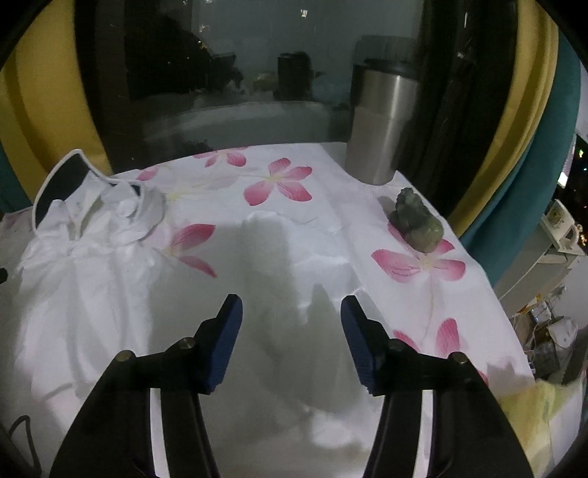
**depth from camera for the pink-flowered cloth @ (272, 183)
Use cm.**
27.0 cm.

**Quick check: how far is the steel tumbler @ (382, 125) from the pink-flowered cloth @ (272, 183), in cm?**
15.1 cm.

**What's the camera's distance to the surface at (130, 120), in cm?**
29.4 cm.

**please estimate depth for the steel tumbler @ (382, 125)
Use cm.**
22.0 cm.

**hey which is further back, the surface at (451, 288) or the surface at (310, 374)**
The surface at (451, 288).

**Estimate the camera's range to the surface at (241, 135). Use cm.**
50.8 cm.

